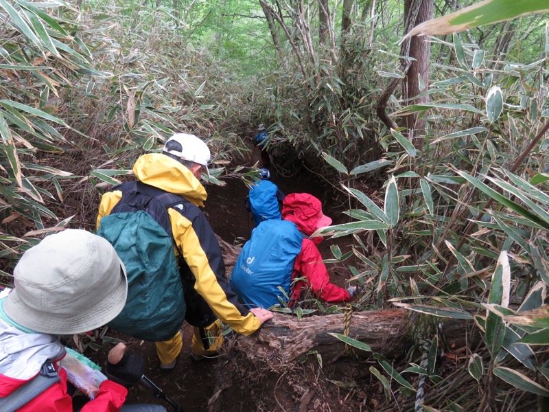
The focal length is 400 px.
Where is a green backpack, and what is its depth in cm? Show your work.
Pixel: (147, 261)
Edge pixels: (137, 182), (156, 341)
Size in pixels = √((156 − 137)² + (341 − 182)²) = 160 px
True size ≈ 67.6 cm
Distance = focal length × true size / size in pixels = 400 × 67.6 / 160 = 169.0 cm
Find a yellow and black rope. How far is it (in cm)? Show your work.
Pixel: (348, 329)
Edge pixels: (346, 307), (351, 356)
Size in pixels = √((351 − 346)² + (356 − 307)²) = 49 px
True size ≈ 19.2 cm
Distance = focal length × true size / size in pixels = 400 × 19.2 / 49 = 156.7 cm
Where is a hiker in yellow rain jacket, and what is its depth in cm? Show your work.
Pixel: (191, 248)
Edge pixels: (167, 141), (214, 353)
Size in pixels = √((214 − 167)² + (353 − 141)²) = 217 px
True size ≈ 95.3 cm
Distance = focal length × true size / size in pixels = 400 × 95.3 / 217 = 175.7 cm
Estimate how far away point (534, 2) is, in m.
0.639
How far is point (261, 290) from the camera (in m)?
2.202
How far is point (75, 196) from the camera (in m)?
2.487
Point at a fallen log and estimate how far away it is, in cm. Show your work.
Pixel: (363, 329)
Edge pixels: (235, 345), (472, 327)
Size in pixels = √((472 − 235)² + (345 − 327)²) = 238 px
True size ≈ 95.9 cm
Distance = focal length × true size / size in pixels = 400 × 95.9 / 238 = 161.2 cm
